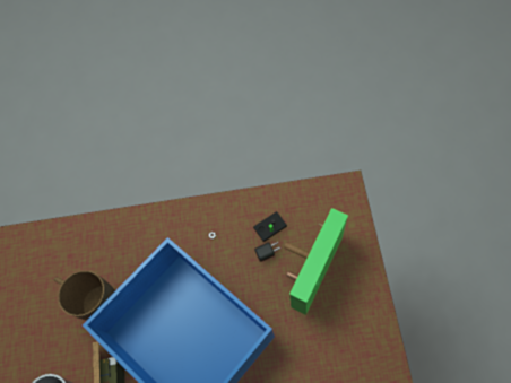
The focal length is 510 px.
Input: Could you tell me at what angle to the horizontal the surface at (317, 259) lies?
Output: 0°
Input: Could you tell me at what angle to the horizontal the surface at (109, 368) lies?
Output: 0°
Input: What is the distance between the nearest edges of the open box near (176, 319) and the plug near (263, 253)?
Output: 3.9 inches
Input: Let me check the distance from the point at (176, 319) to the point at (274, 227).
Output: 11.3 inches
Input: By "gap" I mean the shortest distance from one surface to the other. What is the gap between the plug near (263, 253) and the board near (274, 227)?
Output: 0.4 inches
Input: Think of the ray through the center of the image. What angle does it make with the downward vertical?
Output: 23°
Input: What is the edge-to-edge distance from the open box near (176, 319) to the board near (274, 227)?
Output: 5.5 inches
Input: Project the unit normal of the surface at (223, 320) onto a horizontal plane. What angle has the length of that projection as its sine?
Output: 0°
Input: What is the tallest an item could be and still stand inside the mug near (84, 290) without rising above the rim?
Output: 4.3 inches
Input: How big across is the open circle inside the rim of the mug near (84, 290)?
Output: 3.4 inches
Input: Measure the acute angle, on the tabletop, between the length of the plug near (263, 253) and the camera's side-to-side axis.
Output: 24°
